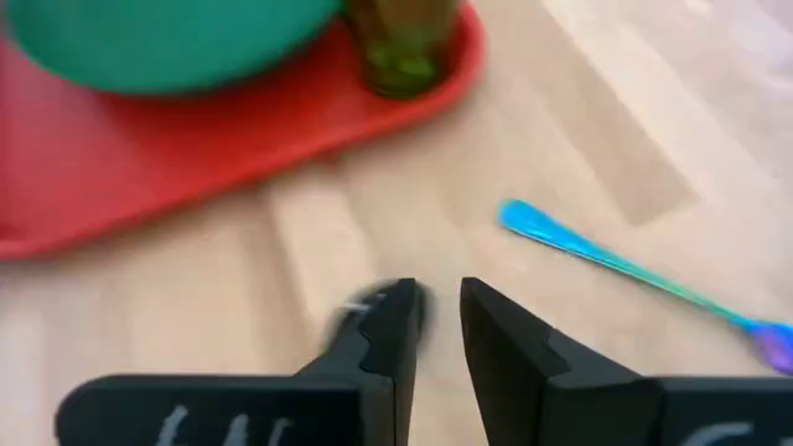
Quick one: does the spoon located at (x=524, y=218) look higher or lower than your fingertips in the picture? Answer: In the picture, the spoon located at (x=524, y=218) appears higher than the fingertips.
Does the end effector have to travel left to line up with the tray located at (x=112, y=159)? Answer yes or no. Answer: yes
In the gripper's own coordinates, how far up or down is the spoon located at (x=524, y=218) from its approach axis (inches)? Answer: Move 0.8 inches down.
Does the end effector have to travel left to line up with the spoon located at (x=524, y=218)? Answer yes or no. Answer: no
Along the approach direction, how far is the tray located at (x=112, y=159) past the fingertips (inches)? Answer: About 6.1 inches along the axis.
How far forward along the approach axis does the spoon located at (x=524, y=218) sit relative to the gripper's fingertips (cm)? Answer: It's 11.7 centimetres.
